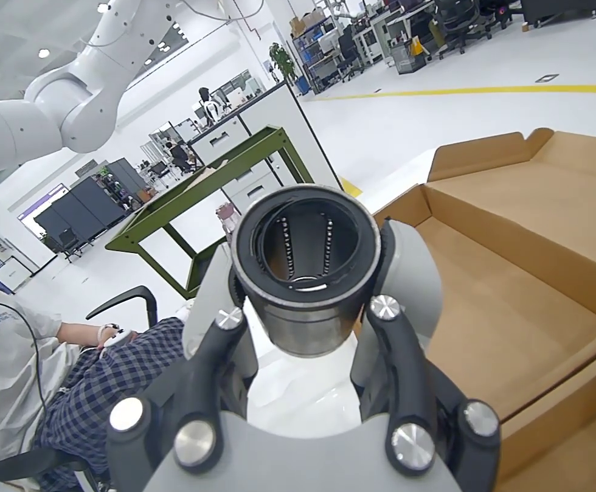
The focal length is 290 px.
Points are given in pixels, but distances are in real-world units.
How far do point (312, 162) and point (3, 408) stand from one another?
189.9cm

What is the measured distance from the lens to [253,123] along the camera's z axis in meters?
1.920

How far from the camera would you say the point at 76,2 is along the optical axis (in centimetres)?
461.3

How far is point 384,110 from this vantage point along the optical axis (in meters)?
3.294

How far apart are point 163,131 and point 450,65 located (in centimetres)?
506.2

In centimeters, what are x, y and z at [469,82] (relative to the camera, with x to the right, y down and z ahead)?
(160.0, -154.1, 256.5)

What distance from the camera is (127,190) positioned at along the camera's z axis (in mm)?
5248

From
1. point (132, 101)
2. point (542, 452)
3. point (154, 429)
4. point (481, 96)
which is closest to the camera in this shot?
point (154, 429)

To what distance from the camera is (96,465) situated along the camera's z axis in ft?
1.866

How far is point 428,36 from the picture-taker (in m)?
3.691

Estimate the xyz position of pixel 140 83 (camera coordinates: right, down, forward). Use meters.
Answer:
(-3.032, -3.101, 5.537)

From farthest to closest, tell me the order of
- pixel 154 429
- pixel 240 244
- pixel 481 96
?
pixel 481 96
pixel 240 244
pixel 154 429

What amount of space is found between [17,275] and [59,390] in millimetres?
6140

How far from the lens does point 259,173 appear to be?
1.990 m

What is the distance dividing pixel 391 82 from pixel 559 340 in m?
4.726

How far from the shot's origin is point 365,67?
5.737m

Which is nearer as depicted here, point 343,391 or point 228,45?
point 343,391

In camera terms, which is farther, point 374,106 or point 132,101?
point 132,101

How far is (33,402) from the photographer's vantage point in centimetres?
65.9

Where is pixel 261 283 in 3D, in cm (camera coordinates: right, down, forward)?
(-1.3, 1.2, 9.9)

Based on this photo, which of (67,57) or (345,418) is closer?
(345,418)

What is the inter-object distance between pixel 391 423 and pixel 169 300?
8.585 ft

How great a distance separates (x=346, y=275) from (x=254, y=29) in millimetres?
7136
